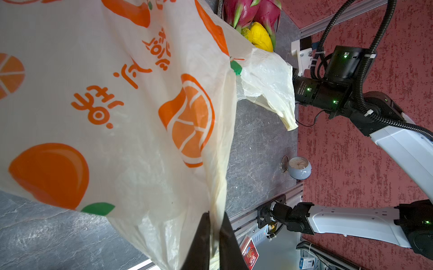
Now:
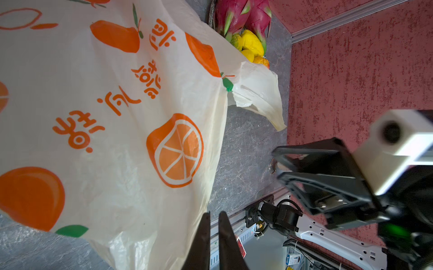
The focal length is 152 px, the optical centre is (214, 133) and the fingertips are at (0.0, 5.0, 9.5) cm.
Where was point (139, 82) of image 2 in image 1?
[151, 54]
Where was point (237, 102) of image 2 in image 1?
[246, 90]
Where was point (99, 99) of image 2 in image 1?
[115, 73]
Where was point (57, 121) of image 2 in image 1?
[75, 97]
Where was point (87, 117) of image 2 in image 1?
[105, 92]
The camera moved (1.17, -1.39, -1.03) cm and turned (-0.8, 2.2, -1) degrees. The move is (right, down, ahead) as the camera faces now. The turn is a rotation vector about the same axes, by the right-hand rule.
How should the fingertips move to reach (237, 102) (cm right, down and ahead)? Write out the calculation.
Same point in image 1: (246, 90)
Lens distortion: small
With the camera's turn undone = (246, 90) rotated by (0.8, -2.2, 1) degrees = (241, 89)
Shift in y = 89 - 102 = -13 px
Pixels from centre = 89 - 133 = -44 px
Depth = (focal length × move down - pixels from centre × move ahead) / shift = (152 × (-1.39) - (-44) × (-1.03)) / (-13) = (-211.28 - 45.32) / (-13) = -256.6 / (-13) = 19.7 cm
Right of the camera = (x - centre x) × depth / focal length = (237 - 214) × 19.7 / 152 = 3.0 cm
Down from the camera = (y - centre y) × depth / focal length = (102 - 133) × 19.7 / 152 = -4.0 cm
From the fingertips = (right, down, depth) - fingertips = (3.0, -4.0, 19.7) - (0.0, 5.0, 9.5) = (3.0, -9.0, 10.2) cm
Between the fingers? no
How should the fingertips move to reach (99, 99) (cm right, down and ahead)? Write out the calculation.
Same point in image 1: (115, 73)
Lens distortion: small, but non-square pixels can throw off triangulation
Estimated depth ≈ 12.3 cm
Right of the camera = (x - centre x) × depth / focal length = (99 - 214) × 12.3 / 152 = -9.3 cm
Down from the camera = (y - centre y) × depth / focal length = (99 - 133) × 12.3 / 152 = -2.8 cm
From the fingertips = (right, down, depth) - fingertips = (-9.3, -2.8, 12.3) - (0.0, 5.0, 9.5) = (-9.3, -7.8, 2.8) cm
Between the fingers? no
